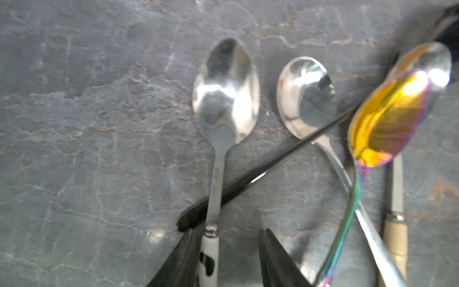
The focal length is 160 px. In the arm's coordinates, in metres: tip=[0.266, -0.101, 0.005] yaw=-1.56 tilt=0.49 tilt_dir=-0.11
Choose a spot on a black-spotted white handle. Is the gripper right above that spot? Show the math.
Black-spotted white handle: pixel (209, 261)
Going straight down, the gripper lands at: (227, 233)
Offset right in the image ≈ -0.011 m
Offset up in the image ≈ -0.007 m
Image right, in the arm's axes = (cos(yaw), sin(yaw)) = (cos(-1.56), sin(-1.56)) = (0.011, -1.000)
Image up, in the arm's axes = (-sin(yaw), cos(yaw)) = (1.000, 0.011)
Move = offset right * image right + offset up * image up = -0.011 * (0.011, -1.000) + (-0.007) * (1.000, 0.011) = (-0.007, 0.011) m
Target = tip + move = (0.266, -0.101) + (-0.007, 0.011) = (0.259, -0.090) m
Distance to move = sqrt((-0.007)^2 + 0.011^2) = 0.013 m
Lined up (within 0.02 m)? 0.013 < 0.02, so yes
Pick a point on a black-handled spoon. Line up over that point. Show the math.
Black-handled spoon: pixel (272, 161)
Going straight down, the gripper lands at: (227, 233)
Offset right in the image ≈ 0.028 m
Offset up in the image ≈ 0.041 m
Image right, in the arm's axes = (cos(yaw), sin(yaw)) = (cos(-1.56), sin(-1.56)) = (0.011, -1.000)
Image up, in the arm's axes = (-sin(yaw), cos(yaw)) = (1.000, 0.011)
Move = offset right * image right + offset up * image up = 0.028 * (0.011, -1.000) + 0.041 * (1.000, 0.011) = (0.041, -0.028) m
Target = tip + move = (0.266, -0.101) + (0.041, -0.028) = (0.307, -0.129) m
Distance to move = sqrt(0.041^2 + (-0.028)^2) = 0.050 m
Lined up before moving (within 0.02 m)? 0.050 >= 0.02, so no
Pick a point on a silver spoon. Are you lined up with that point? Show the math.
Silver spoon: pixel (305, 96)
Going straight down, the gripper lands at: (227, 233)
Offset right in the image ≈ 0.047 m
Offset up in the image ≈ 0.077 m
Image right, in the arm's axes = (cos(yaw), sin(yaw)) = (cos(-1.56), sin(-1.56)) = (0.011, -1.000)
Image up, in the arm's axes = (-sin(yaw), cos(yaw)) = (1.000, 0.011)
Move = offset right * image right + offset up * image up = 0.047 * (0.011, -1.000) + 0.077 * (1.000, 0.011) = (0.078, -0.046) m
Target = tip + move = (0.266, -0.101) + (0.078, -0.046) = (0.344, -0.147) m
Distance to move = sqrt(0.078^2 + (-0.046)^2) = 0.091 m
Lined up (within 0.02 m)? 0.091 >= 0.02, so no
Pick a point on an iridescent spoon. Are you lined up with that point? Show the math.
Iridescent spoon: pixel (387, 118)
Going straight down, the gripper lands at: (227, 233)
Offset right in the image ≈ 0.089 m
Offset up in the image ≈ 0.064 m
Image right, in the arm's axes = (cos(yaw), sin(yaw)) = (cos(-1.56), sin(-1.56)) = (0.011, -1.000)
Image up, in the arm's axes = (-sin(yaw), cos(yaw)) = (1.000, 0.011)
Move = offset right * image right + offset up * image up = 0.089 * (0.011, -1.000) + 0.064 * (1.000, 0.011) = (0.065, -0.088) m
Target = tip + move = (0.266, -0.101) + (0.065, -0.088) = (0.331, -0.189) m
Distance to move = sqrt(0.065^2 + (-0.088)^2) = 0.109 m
Lined up (within 0.02 m)? 0.109 >= 0.02, so no
